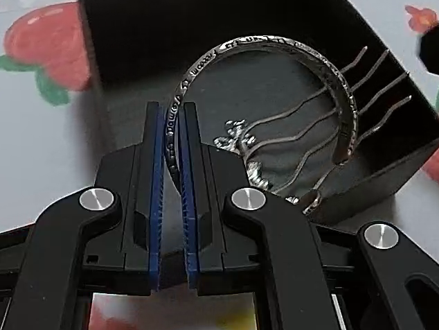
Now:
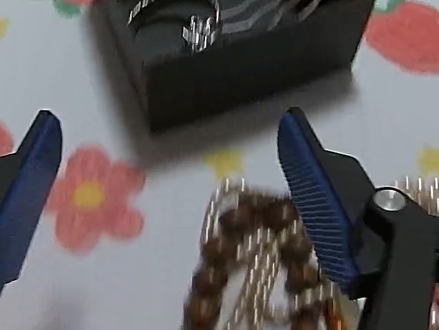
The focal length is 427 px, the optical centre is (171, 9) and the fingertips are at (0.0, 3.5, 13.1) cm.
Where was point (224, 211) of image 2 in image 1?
out of view
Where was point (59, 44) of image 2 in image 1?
[42, 140]
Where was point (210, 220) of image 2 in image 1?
out of view
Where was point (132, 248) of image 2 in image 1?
out of view
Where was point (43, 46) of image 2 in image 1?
[22, 142]
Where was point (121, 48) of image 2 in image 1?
[110, 157]
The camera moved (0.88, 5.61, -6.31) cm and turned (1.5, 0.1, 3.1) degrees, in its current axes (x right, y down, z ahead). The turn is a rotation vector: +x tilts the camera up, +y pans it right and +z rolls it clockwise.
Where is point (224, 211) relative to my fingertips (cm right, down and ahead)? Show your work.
Match in image 1: out of view, so can't triangulate
Depth by eye ≈ 16.0 cm
Right of the camera ≈ 2.2 cm
Down from the camera ≈ 8.3 cm
Offset = (right, down, depth) - fingertips = (2.2, 8.3, 16.0) - (0.0, 3.5, 13.1) = (2.2, 4.8, 2.9) cm
Between the fingers? no
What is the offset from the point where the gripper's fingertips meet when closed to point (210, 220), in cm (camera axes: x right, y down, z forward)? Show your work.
Match in image 1: out of view, so can't triangulate
Depth by eye ≈ 17.4 cm
Right of the camera ≈ 1.8 cm
Down from the camera ≈ 9.5 cm
Offset = (right, down, depth) - fingertips = (1.8, 9.5, 17.4) - (0.0, 3.5, 13.1) = (1.8, 6.0, 4.3) cm
Between the fingers? no
